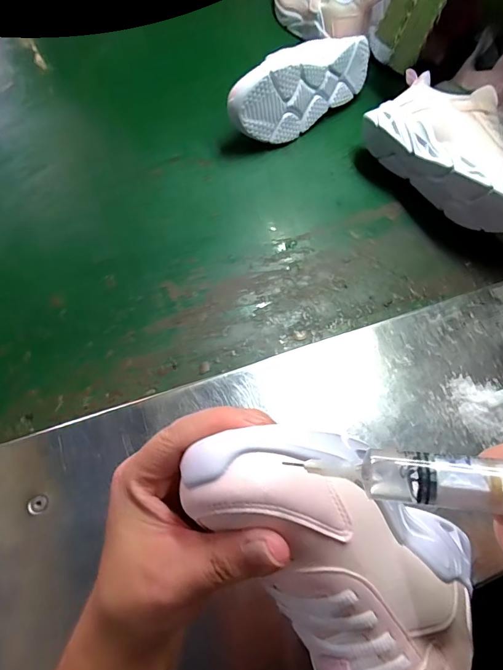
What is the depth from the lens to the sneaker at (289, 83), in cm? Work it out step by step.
Opposite edges: (237, 129), (367, 38)
Physical size across the view ~ 21.6 cm
Apparent size = sqrt((367 - 237)**2 + (129 - 38)**2) = 159 px
Focal length ~ 390 px
Depth = focal length * physical size / apparent size = 390 * 21.6 / 159 = 53.0 cm
